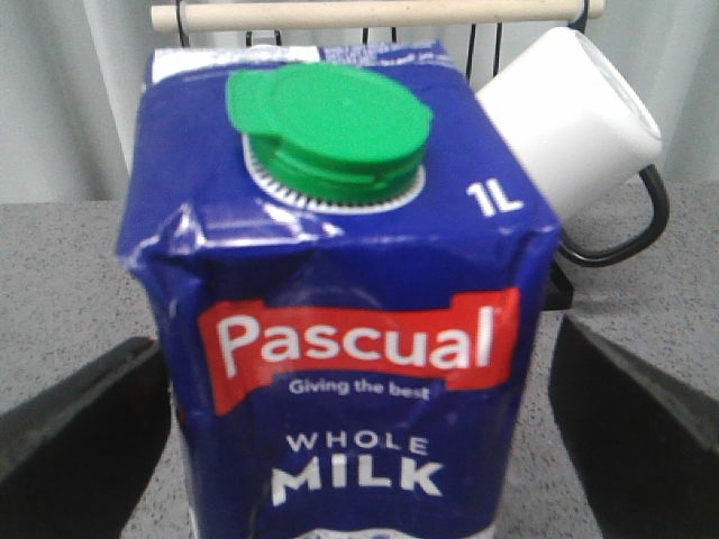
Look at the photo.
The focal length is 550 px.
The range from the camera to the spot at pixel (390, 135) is 8.8 centimeters.
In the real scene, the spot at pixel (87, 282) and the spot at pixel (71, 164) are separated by 15.0 centimeters, point to point.
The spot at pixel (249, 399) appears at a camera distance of 9.9 centimeters.
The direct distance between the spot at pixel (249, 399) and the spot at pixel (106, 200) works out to 47.3 centimeters.
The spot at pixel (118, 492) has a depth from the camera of 8.1 centimeters.
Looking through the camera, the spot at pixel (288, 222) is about 8.6 centimeters away.
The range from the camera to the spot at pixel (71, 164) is 48.1 centimeters.
